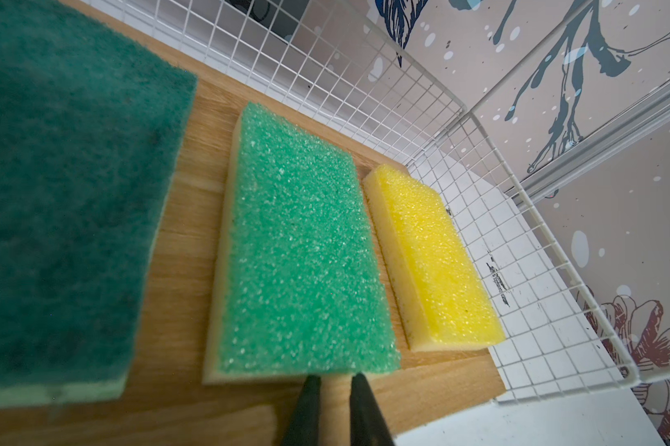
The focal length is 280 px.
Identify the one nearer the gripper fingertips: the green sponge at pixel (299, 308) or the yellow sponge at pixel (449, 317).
The green sponge
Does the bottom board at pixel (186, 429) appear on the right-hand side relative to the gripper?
No
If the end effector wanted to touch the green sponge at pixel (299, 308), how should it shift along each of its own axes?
Left by 1.1 centimetres, then up by 2.4 centimetres, then forward by 1.0 centimetres
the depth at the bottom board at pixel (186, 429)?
Approximately 7.5 centimetres
